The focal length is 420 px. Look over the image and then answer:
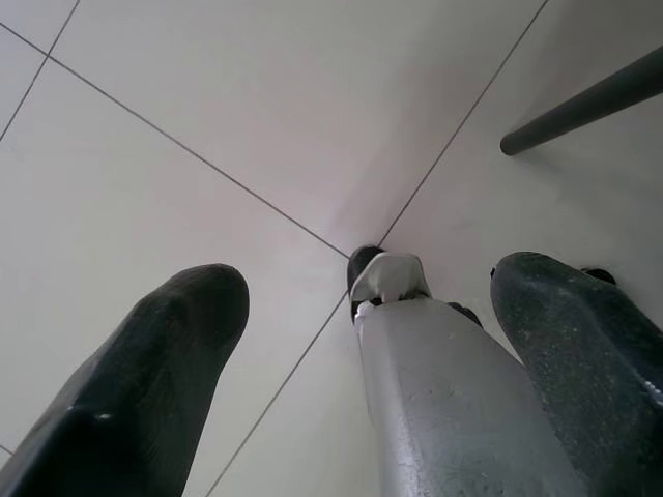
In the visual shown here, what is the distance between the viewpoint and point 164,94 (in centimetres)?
61.3

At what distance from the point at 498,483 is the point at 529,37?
654 millimetres

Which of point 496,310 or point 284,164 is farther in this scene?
point 284,164

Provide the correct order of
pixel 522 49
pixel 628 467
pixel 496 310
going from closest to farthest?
pixel 628 467, pixel 496 310, pixel 522 49

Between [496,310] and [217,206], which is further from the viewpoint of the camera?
[217,206]

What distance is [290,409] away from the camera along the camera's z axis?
2.139ft

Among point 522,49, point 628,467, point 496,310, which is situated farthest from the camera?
point 522,49

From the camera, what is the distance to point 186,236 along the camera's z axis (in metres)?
0.634

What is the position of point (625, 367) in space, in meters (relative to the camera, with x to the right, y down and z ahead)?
(0.042, 0.017, 0.060)

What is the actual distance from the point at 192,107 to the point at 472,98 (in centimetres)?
40.6

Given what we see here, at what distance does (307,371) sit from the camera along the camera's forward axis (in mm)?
646

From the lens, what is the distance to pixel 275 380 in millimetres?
649

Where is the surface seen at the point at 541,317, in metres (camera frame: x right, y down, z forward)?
(0.040, 0.014, 0.083)

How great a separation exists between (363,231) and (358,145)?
12.5 cm

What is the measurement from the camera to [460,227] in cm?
61.9

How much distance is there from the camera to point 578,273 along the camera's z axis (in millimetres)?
81

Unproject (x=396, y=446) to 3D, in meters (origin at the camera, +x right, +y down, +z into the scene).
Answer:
(0.019, 0.062, 0.131)

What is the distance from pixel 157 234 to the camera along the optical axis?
635 mm

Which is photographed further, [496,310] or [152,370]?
[496,310]

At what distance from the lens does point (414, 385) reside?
0.154 m

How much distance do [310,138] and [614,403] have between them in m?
0.589

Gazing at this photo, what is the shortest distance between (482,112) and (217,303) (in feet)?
1.988
